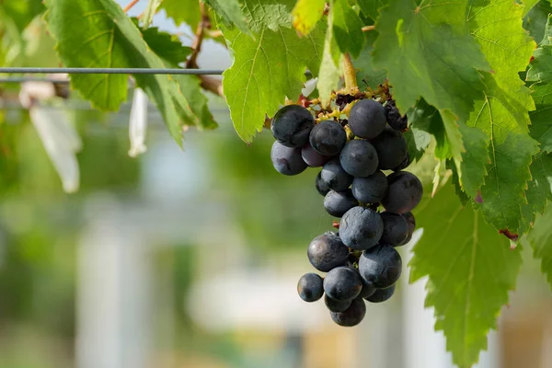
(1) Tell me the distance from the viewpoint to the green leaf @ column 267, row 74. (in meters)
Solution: It's about 0.573 m away.
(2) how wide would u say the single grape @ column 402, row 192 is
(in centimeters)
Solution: Just about 2.0 cm.
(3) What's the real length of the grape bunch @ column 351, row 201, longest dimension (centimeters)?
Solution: 10.0 cm end to end.
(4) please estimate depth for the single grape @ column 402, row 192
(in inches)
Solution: Its depth is about 21.3 in.
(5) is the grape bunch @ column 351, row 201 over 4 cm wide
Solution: Yes.
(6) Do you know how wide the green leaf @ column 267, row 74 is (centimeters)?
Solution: Probably around 6.0 cm.
